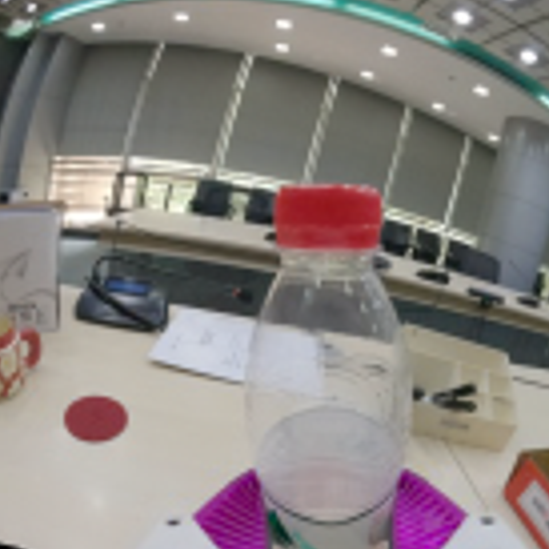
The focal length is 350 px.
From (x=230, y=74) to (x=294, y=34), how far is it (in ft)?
4.328

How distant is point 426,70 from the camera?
3359mm

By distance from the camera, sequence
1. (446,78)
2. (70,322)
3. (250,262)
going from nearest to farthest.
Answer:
(70,322) → (250,262) → (446,78)

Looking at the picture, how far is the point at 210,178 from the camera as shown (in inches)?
187.53

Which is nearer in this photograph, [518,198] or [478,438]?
[478,438]

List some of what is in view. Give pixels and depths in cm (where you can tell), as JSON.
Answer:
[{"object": "table", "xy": [162, 446], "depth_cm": 36.2}, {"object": "cup", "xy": [6, 358]}, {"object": "bottle", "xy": [326, 386]}]

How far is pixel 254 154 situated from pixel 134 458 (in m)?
4.873

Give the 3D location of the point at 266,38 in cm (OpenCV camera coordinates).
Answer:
(-24.3, -299.3, 362.1)

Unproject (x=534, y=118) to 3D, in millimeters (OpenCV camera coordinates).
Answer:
(3122, -2200, 3181)

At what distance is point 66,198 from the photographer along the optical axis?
430.0 cm

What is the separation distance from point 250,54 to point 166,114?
1.440m

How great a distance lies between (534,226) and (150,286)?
452.5 centimetres

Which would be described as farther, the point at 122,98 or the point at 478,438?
the point at 122,98

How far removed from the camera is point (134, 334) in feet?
2.032

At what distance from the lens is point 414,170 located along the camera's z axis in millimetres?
5288

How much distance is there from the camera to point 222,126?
4598mm

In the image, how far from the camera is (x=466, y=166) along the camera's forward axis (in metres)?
5.385

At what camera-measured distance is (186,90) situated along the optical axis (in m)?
4.335
